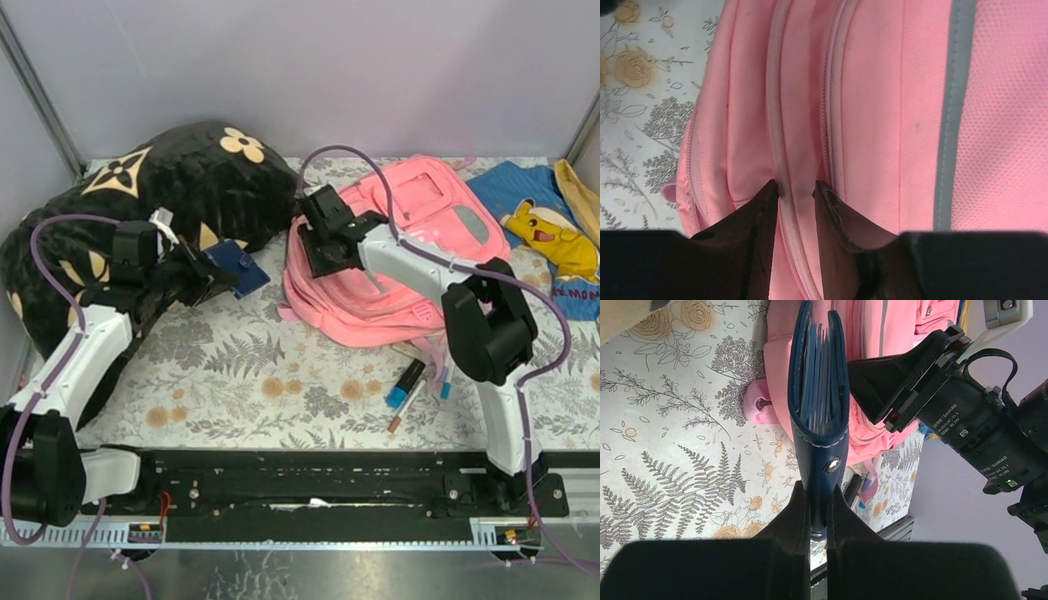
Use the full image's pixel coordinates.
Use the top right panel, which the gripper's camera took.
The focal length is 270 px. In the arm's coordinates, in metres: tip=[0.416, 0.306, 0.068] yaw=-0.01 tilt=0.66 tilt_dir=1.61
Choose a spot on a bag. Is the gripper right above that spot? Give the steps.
Bag: pixel (880, 93)
Where the gripper would land: (797, 186)
Offset right in the picture ≈ 0.046 m
Offset up in the picture ≈ 0.049 m
Picture right, in the arm's axes = (cos(yaw), sin(yaw)) = (cos(-0.01), sin(-0.01)) = (1.000, -0.010)
Picture up, in the arm's axes = (-sin(yaw), cos(yaw)) = (0.010, 1.000)
Move = offset right × picture right + offset up × picture up = 0.046 × (1.000, -0.010) + 0.049 × (0.010, 1.000) = (0.046, 0.049) m
New position = tip + move = (0.416, 0.306) + (0.046, 0.049) = (0.462, 0.355) m
Length of the move = √(0.046² + 0.049²) = 0.067 m
Lined up (within 0.02 m)? 0.067 ≥ 0.02, so no
